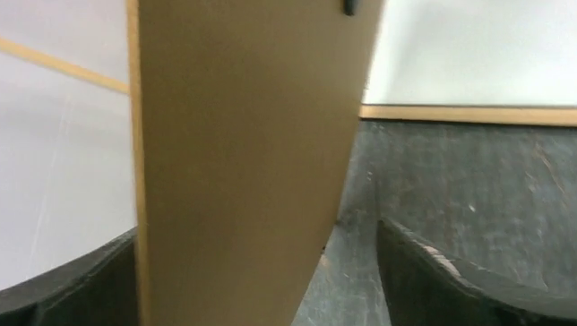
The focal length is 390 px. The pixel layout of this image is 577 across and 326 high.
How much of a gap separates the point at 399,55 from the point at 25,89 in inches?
22.08

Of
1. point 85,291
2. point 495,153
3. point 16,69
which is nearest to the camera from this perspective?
point 85,291

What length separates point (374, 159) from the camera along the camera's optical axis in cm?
50.9

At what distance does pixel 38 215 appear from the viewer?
611 millimetres

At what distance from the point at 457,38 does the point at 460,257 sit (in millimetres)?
255

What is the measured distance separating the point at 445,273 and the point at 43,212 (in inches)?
27.04

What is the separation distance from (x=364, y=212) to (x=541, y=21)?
0.28m

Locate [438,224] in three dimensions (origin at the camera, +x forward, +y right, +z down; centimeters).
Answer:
(44.0, 16.9, 7.0)

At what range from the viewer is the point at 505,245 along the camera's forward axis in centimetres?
39.4

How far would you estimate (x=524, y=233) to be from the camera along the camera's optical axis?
386 mm

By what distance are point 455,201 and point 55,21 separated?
2.130ft

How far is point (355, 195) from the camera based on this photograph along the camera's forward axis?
51.6 centimetres

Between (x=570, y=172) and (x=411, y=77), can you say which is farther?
(x=411, y=77)

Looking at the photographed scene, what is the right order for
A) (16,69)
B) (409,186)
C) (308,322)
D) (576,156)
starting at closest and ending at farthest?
(576,156)
(409,186)
(308,322)
(16,69)

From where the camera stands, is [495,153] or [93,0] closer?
[495,153]

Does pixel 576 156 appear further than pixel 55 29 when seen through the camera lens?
No

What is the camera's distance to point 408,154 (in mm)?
481

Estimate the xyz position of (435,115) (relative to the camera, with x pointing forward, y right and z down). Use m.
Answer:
(0.458, 0.170, -0.055)

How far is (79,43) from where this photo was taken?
64.2cm

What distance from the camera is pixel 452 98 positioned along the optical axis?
18.16 inches

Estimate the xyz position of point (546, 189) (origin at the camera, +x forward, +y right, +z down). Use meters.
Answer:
(0.383, 0.251, 0.026)

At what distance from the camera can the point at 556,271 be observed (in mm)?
364

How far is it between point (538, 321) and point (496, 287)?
0.03 meters
